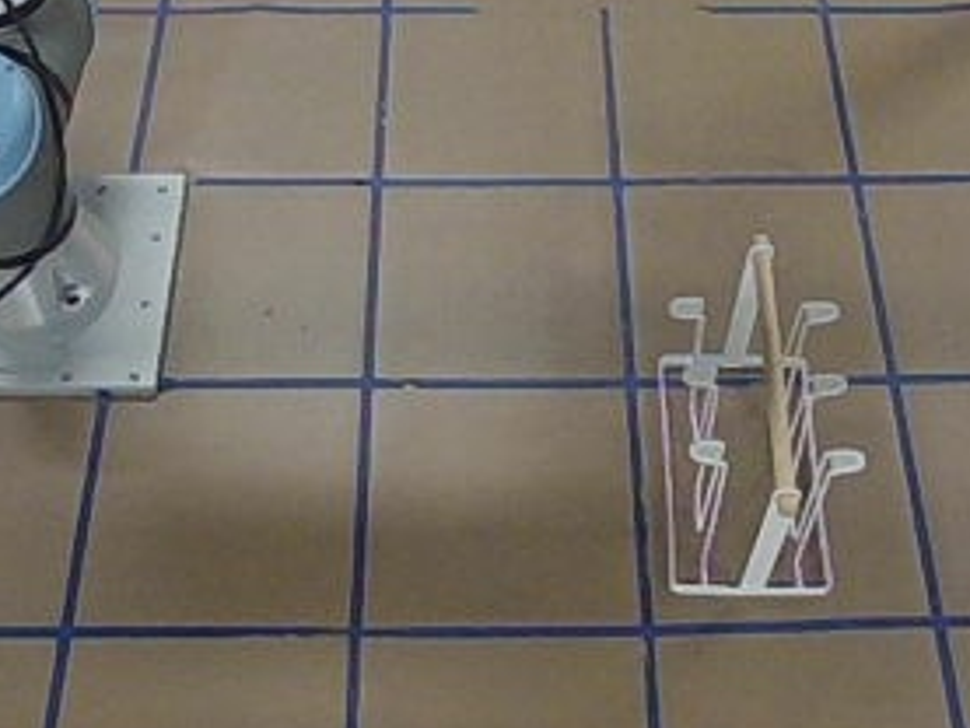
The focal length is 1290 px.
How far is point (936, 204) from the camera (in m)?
1.277
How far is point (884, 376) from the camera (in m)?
1.178
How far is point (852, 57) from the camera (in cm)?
138.1
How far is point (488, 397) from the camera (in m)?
1.173
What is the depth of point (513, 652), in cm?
105.5
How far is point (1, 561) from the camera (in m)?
1.093
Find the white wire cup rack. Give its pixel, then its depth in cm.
(747, 484), 111.2 cm
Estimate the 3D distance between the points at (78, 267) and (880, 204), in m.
0.768
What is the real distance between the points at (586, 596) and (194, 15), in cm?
79.4
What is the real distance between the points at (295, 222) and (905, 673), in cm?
70.1
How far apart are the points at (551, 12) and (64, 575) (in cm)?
79.3
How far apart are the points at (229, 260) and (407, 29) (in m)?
0.351
